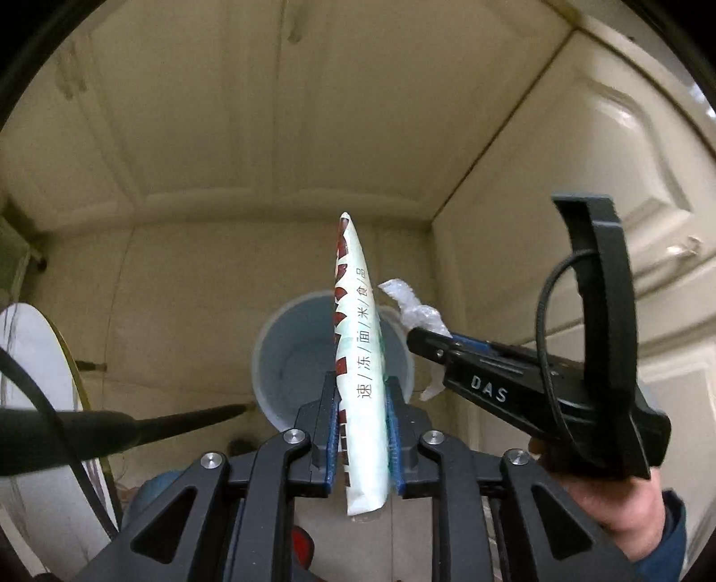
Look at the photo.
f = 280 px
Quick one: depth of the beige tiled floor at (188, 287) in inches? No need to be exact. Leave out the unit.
27

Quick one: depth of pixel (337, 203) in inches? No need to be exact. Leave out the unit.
29

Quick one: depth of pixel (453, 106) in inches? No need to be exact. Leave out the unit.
17

